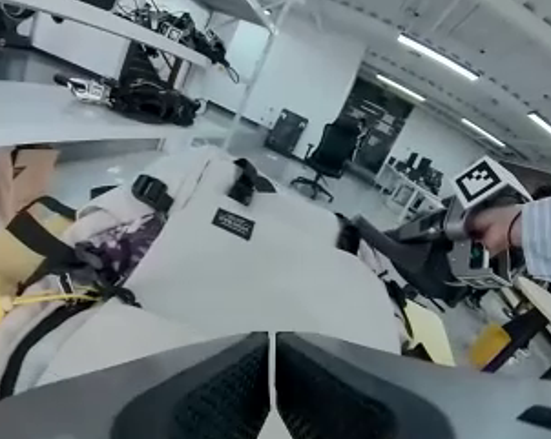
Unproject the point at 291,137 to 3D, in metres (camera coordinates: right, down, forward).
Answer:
(0.303, -1.573, 5.145)

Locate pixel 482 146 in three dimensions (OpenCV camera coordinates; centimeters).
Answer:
(391.9, -132.0, 443.4)

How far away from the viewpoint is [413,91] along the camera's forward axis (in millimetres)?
4495

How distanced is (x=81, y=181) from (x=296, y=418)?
5.515ft

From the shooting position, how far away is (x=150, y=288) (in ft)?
0.688

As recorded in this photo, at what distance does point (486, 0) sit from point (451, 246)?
9.897 ft

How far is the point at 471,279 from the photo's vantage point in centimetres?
31.1

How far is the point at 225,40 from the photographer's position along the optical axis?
1987 mm

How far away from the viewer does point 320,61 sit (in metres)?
4.678

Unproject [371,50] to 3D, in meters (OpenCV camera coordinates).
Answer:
(1.784, -3.096, 4.417)

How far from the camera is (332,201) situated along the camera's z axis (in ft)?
12.536

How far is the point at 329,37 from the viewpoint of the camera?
14.812ft

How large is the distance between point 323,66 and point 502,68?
118.17 inches

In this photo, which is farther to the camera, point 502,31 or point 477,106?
point 477,106

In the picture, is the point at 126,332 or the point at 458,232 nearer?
the point at 126,332

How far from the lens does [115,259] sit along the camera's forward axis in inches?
9.98

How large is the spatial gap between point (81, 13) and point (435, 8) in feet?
12.408

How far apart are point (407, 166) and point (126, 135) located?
15.279 feet

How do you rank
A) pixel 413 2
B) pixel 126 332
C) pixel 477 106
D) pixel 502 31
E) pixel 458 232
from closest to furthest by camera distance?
pixel 126 332 < pixel 458 232 < pixel 502 31 < pixel 413 2 < pixel 477 106

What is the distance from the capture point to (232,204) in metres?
0.325

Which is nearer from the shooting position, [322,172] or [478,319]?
[478,319]

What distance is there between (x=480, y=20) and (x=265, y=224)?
3.799 metres

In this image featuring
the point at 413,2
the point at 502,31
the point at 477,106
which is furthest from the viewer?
the point at 477,106
